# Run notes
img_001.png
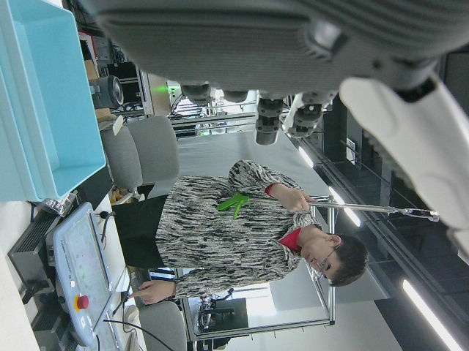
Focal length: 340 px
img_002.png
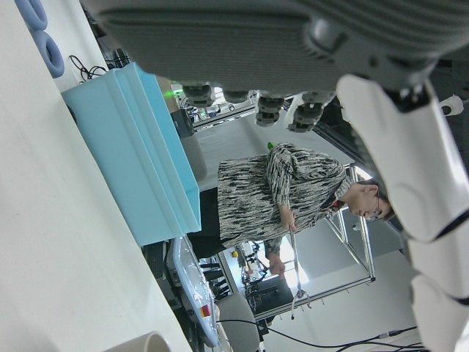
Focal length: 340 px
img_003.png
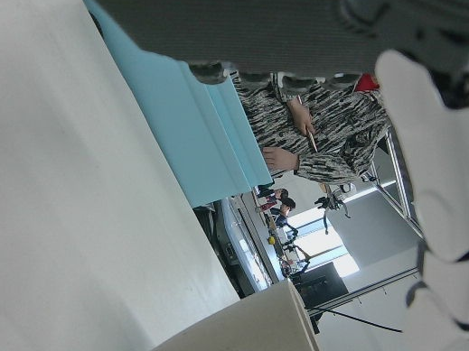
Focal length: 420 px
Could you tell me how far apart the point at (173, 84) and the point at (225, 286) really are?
0.29 meters
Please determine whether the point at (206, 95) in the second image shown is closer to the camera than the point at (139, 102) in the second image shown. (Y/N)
Y
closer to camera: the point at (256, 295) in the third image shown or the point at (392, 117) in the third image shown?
the point at (392, 117) in the third image shown
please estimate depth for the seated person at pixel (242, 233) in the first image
1.48 meters
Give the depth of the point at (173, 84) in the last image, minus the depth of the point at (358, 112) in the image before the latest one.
0.44 meters
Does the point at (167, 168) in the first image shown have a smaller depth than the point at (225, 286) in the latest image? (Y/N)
N
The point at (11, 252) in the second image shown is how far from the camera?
0.31 meters
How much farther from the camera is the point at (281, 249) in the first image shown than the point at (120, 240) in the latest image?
1.20 meters
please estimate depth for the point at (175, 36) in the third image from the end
0.08 meters
